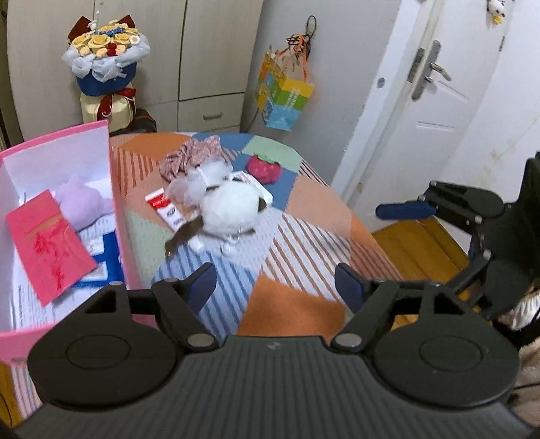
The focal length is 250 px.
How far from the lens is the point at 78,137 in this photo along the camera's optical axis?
0.27m

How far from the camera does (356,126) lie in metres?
0.69

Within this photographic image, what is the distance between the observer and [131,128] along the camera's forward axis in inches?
28.13

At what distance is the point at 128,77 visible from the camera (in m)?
0.57

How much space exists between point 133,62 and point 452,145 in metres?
1.48

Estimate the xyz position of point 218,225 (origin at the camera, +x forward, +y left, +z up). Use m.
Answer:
(0.303, 0.065, -0.021)

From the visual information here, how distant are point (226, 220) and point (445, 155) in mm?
1344

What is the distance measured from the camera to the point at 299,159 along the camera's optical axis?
53.6cm

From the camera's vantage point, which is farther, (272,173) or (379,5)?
(379,5)

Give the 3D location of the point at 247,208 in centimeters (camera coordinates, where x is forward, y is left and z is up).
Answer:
(30.7, 3.0, 0.0)

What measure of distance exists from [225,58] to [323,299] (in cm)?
102.6

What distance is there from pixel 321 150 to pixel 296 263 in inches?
23.13

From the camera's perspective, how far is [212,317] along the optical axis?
0.26m

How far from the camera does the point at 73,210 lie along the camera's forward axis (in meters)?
0.26

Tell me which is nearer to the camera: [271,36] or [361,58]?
[361,58]

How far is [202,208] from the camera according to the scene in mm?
311

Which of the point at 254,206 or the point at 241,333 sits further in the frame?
the point at 254,206

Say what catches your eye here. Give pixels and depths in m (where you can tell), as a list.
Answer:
- purple plush [83,199]: 0.276 m
- pink box [116,189]
